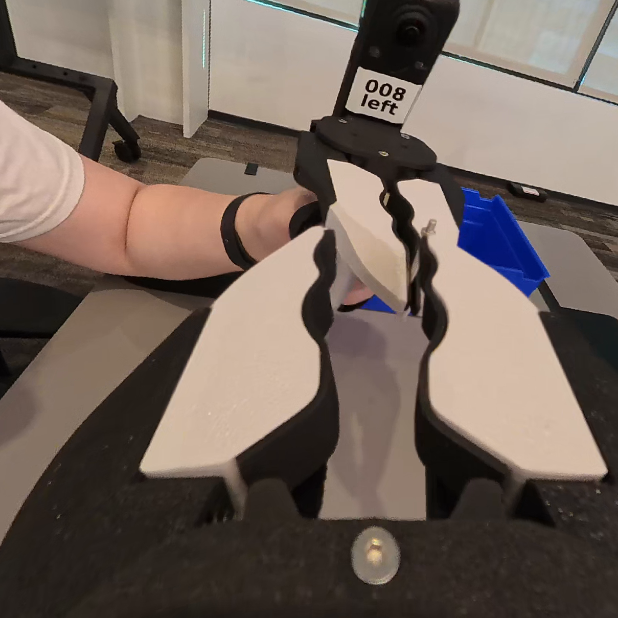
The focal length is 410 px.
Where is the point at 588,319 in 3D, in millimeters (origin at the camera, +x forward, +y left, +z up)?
(555, -422, -16)

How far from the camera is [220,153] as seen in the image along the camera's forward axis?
2.492 metres

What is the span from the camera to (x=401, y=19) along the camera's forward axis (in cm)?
18.8

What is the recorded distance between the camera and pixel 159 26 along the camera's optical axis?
2.321 meters

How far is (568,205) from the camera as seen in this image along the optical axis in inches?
113.67

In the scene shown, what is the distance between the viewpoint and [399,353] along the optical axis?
0.461 m

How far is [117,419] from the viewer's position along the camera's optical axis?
7.6 centimetres

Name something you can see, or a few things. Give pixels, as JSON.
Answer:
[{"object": "screw", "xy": [431, 227]}]

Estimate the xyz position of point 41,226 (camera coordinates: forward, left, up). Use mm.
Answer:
(390, 218, 74)

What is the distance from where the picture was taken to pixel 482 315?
3.38 inches

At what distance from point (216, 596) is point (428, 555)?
0.078 feet

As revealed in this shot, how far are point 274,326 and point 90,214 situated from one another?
0.375 metres

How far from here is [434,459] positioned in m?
0.073
